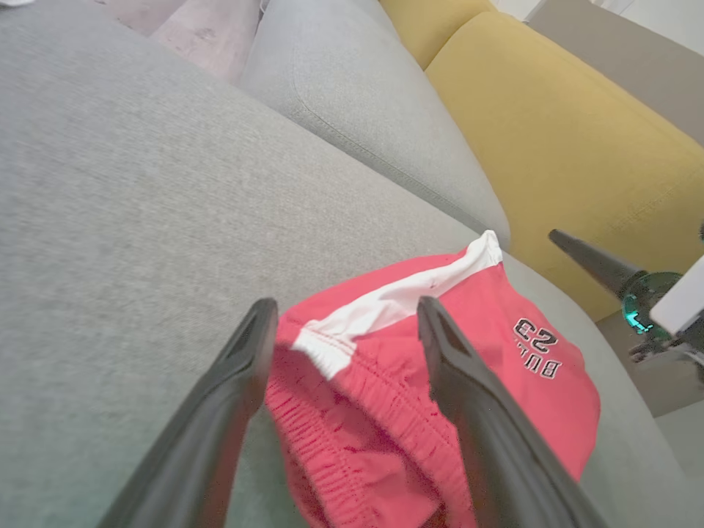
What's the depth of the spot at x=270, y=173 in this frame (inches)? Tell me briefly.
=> Maybe 9.8 in.
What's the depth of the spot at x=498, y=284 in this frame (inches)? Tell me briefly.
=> Maybe 12.9 in.
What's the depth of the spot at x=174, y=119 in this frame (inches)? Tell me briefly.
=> Maybe 8.8 in.
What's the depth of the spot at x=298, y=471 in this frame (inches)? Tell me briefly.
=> Maybe 5.0 in.
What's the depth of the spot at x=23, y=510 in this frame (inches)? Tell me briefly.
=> Maybe 3.5 in.
